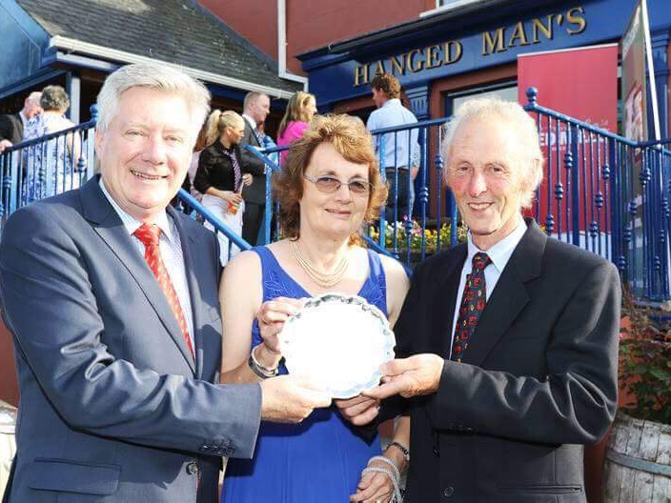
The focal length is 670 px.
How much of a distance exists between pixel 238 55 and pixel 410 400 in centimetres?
1130

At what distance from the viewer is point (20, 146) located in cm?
636

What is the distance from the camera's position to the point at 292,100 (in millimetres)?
6972

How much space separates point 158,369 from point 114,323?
166 mm

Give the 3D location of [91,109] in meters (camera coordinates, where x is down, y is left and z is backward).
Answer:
(-1.07, 1.82, -4.95)

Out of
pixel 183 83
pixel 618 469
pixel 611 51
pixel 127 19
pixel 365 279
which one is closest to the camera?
pixel 183 83

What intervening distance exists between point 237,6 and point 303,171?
40.9 feet

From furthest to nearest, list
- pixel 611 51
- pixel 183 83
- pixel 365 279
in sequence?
pixel 611 51 > pixel 365 279 > pixel 183 83

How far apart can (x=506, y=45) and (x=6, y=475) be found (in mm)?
8886

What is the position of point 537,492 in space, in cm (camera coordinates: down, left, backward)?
(68, -57, -189)

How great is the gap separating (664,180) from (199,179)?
444 cm

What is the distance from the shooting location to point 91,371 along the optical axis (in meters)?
1.59

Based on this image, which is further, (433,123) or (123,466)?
(433,123)

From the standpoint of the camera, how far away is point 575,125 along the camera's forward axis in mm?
5591

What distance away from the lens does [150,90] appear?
1892 millimetres

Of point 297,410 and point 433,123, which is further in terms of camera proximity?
point 433,123

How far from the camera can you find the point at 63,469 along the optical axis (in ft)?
5.39

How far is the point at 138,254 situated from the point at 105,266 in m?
0.11

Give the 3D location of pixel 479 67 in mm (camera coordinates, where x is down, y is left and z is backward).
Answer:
(-2804, -2194, -10182)

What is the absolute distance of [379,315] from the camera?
2.04 metres

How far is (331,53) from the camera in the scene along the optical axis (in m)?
11.9

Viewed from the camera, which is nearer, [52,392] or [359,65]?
[52,392]

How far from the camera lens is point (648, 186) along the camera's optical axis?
6.12m
